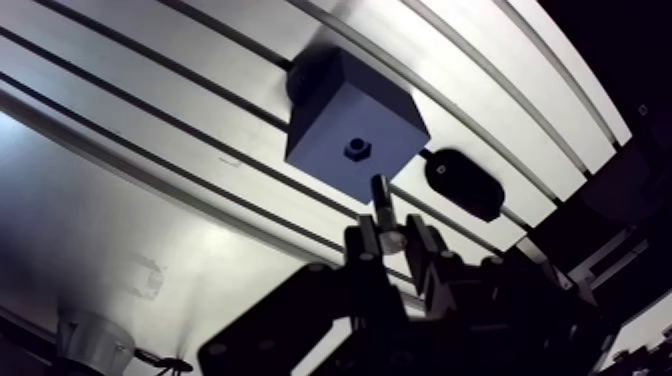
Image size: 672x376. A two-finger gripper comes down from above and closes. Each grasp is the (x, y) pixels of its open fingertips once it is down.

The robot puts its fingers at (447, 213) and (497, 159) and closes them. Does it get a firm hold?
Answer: Yes

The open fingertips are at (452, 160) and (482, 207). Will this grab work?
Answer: No

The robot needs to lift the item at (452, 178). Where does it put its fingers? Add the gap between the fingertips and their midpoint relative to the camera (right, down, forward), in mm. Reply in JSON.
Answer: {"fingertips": [[447, 211], [490, 157]], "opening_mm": 75, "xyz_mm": [145, -6, 361]}

